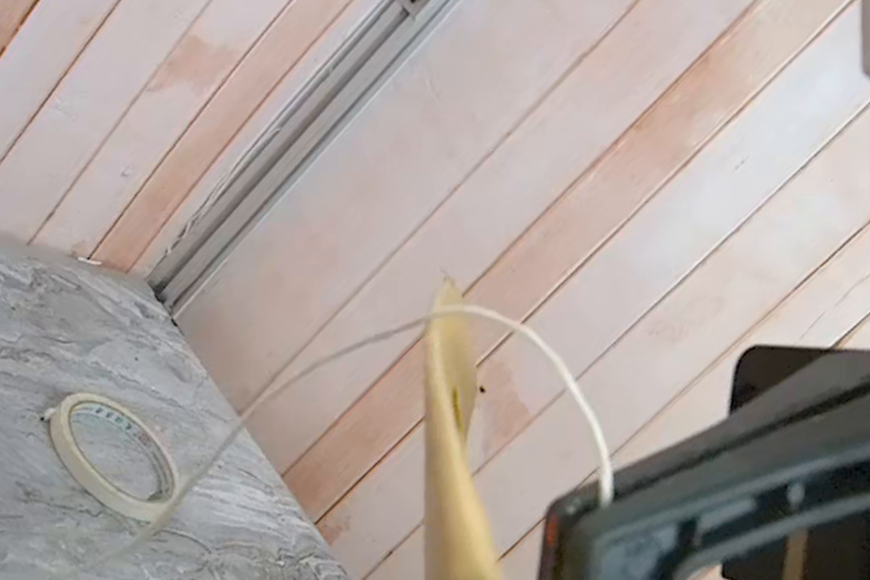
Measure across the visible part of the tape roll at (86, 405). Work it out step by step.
Actual span ≈ 8.6 cm
Edges: (62, 402), (165, 505)
Span in pixels = √((165 - 62)² + (505 - 402)²) = 146 px
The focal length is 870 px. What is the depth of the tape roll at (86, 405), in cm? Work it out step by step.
Distance = focal length × actual span / span in pixels = 870 × 8.6 / 146 = 51.2 cm
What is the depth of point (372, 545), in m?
0.79
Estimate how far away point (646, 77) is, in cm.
73.0
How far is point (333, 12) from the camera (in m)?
0.74
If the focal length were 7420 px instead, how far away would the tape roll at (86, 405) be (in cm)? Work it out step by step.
Distance = focal length × actual span / span in pixels = 7420 × 8.6 / 146 = 437.1 cm
